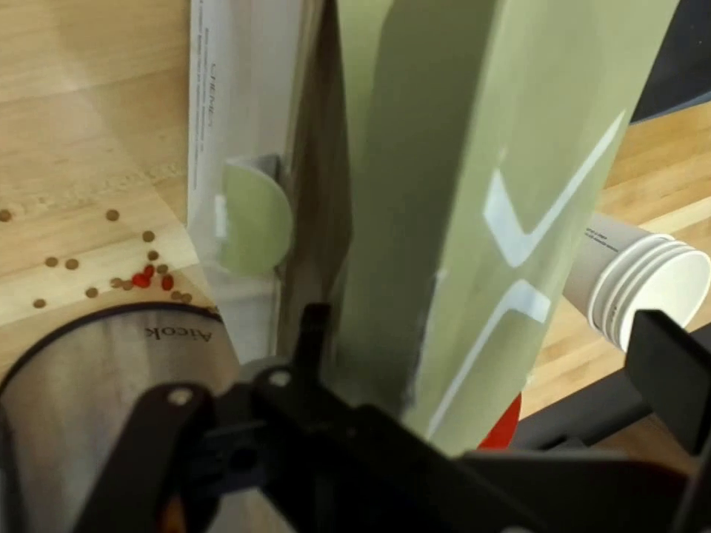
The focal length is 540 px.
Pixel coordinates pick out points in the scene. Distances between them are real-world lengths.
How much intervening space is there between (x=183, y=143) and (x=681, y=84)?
32.5 centimetres

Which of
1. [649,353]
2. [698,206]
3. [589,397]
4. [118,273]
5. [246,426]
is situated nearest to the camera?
[246,426]

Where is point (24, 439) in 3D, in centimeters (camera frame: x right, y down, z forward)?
(-15.1, 7.9, 25.7)

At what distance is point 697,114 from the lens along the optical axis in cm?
43.7

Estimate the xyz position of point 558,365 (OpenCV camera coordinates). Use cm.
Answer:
(20.7, 10.1, 54.4)

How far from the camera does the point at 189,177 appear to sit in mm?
276

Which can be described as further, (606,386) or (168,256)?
(606,386)

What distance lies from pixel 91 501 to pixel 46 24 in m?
0.213

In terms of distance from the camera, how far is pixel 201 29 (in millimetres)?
238

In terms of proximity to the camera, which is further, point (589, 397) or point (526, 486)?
point (589, 397)

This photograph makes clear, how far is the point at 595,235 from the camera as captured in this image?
352 millimetres

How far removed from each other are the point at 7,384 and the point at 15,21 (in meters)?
0.177

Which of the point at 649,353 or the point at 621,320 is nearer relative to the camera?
the point at 649,353

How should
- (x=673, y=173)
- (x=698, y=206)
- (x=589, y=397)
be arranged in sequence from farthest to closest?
(x=589, y=397) > (x=698, y=206) > (x=673, y=173)

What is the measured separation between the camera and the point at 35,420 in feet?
0.860

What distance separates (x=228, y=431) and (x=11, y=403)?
224 mm

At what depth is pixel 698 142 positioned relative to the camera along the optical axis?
45.5cm

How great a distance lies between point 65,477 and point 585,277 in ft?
0.994

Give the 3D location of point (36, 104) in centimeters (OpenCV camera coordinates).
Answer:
(-13.6, -6.9, 23.9)

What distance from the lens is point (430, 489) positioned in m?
0.077

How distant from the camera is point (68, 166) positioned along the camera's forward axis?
0.257 m

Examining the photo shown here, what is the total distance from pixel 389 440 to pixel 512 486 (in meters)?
0.021

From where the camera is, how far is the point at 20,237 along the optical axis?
264mm
